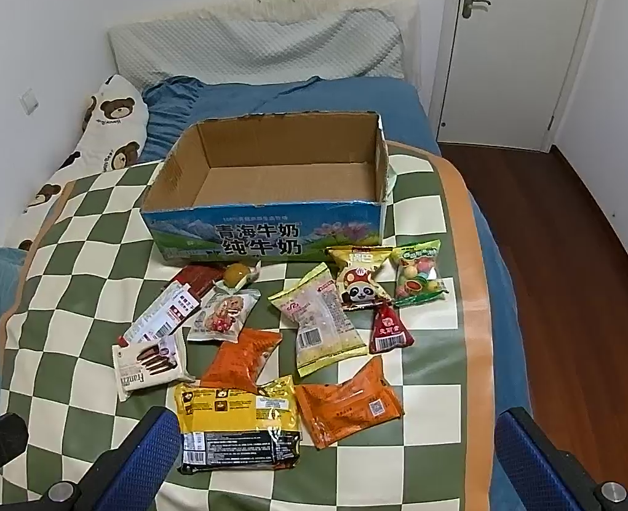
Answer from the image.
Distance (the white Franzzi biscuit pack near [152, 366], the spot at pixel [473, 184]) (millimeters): 2020
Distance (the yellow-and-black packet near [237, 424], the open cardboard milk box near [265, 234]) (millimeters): 250
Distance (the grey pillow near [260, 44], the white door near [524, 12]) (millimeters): 1515
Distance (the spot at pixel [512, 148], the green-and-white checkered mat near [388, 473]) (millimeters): 2540
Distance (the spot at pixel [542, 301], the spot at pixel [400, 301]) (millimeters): 1366
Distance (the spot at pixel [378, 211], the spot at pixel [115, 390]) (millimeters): 441
